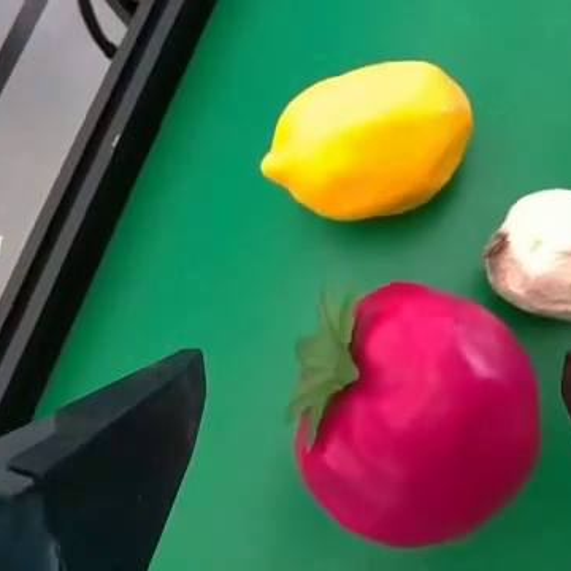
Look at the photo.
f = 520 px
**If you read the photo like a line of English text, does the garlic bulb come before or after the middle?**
after

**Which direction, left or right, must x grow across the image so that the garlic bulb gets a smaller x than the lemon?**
left

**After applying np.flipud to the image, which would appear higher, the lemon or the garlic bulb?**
the garlic bulb

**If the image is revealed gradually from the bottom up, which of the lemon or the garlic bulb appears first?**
the garlic bulb

